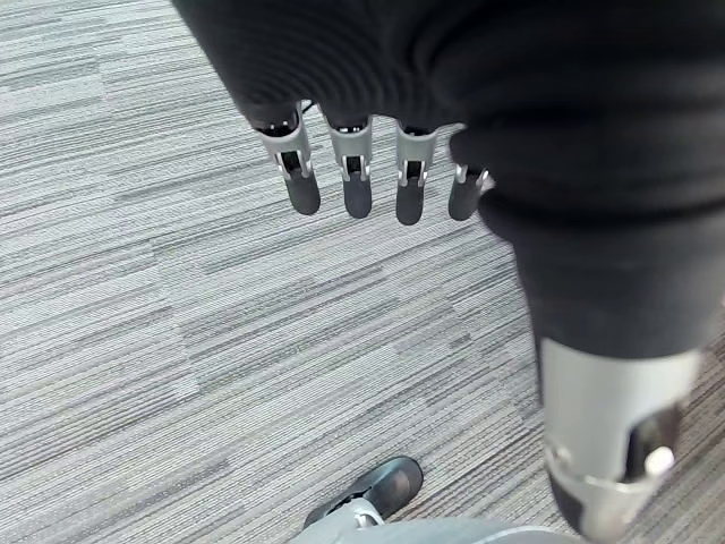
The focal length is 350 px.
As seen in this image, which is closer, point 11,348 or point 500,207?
point 500,207

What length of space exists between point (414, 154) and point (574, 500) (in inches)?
5.42

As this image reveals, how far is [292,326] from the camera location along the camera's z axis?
0.601 meters

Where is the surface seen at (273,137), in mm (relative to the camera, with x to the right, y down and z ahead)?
(-35, -55, 127)

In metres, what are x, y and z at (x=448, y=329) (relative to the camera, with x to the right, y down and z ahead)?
(0.140, 0.067, 0.640)

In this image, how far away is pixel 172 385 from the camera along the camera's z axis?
550 mm

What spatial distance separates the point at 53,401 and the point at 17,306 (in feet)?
0.540

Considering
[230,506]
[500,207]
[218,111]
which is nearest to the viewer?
[500,207]

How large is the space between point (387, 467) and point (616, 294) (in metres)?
0.557

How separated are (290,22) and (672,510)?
883 mm

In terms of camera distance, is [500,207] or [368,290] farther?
[368,290]

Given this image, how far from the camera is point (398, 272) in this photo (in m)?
0.667

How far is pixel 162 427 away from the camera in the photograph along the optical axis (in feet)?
1.746

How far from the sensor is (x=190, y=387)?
1.816 feet

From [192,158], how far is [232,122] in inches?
4.44

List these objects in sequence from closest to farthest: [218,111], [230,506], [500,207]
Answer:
[500,207] < [230,506] < [218,111]

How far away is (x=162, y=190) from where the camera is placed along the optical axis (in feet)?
2.115

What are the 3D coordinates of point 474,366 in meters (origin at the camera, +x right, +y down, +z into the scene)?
(0.184, 0.132, 0.630)

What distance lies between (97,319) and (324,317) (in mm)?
356

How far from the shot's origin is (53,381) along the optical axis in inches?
20.76

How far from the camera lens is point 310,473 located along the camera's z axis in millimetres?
542

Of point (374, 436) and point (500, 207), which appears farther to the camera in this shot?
point (374, 436)

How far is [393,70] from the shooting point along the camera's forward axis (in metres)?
0.070
